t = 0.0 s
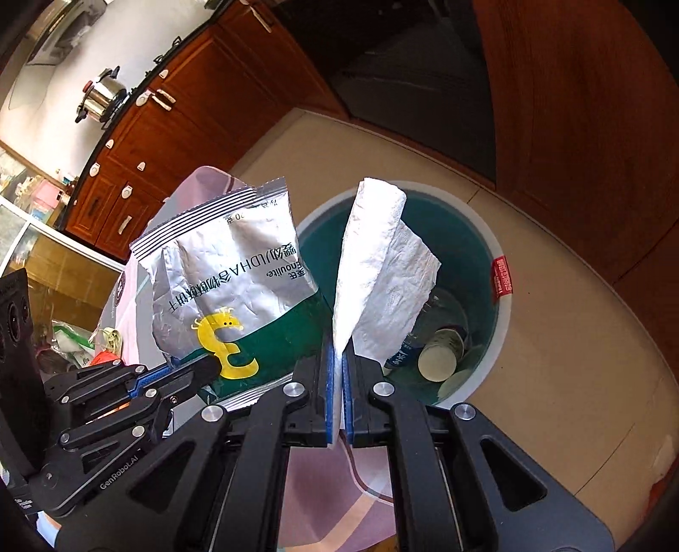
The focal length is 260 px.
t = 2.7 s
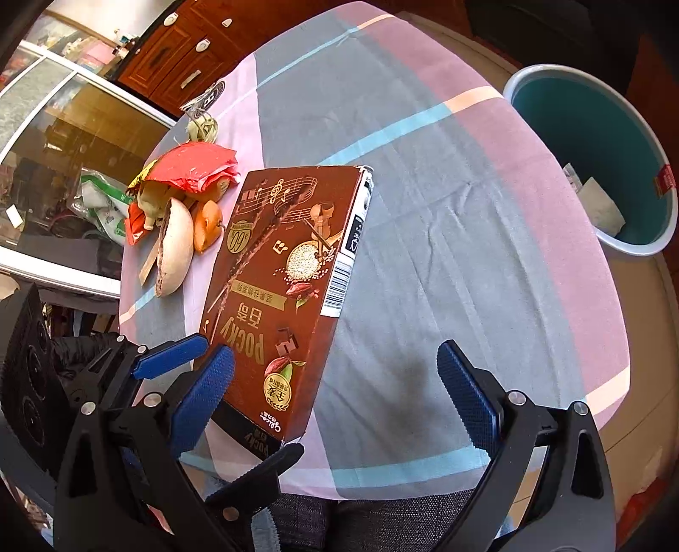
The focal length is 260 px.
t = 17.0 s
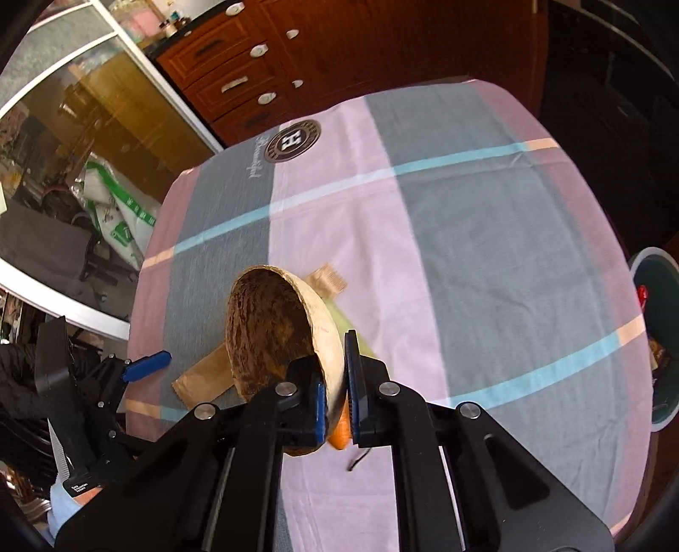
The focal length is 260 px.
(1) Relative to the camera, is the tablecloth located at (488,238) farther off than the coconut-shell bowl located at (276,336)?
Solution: Yes
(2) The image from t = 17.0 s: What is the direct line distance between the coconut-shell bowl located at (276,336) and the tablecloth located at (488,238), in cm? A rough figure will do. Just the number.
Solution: 17
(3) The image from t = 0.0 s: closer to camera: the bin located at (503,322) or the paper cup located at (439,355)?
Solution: bin
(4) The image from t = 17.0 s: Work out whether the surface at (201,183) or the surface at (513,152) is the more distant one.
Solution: surface at (201,183)
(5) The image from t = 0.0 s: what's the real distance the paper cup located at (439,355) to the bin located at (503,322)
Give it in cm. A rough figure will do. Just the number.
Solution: 16
